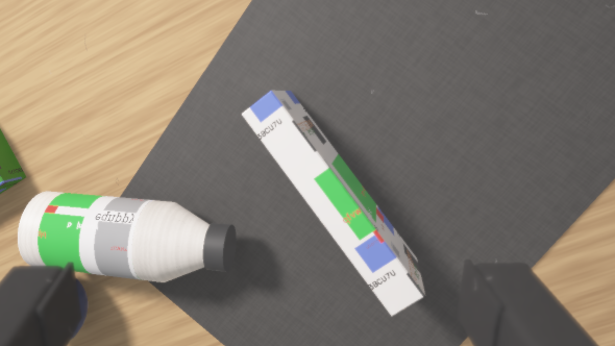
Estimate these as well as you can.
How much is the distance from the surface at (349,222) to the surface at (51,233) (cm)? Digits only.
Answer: 19.1
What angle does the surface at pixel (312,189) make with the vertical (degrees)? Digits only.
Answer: 90
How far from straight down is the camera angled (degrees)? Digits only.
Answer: 12
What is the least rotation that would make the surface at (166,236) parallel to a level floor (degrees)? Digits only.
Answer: 37
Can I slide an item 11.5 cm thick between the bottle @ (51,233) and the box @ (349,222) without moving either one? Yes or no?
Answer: no
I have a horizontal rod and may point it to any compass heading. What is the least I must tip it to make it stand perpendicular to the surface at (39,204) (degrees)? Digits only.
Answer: 35
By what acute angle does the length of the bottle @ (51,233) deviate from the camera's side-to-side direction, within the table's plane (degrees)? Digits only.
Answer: 2
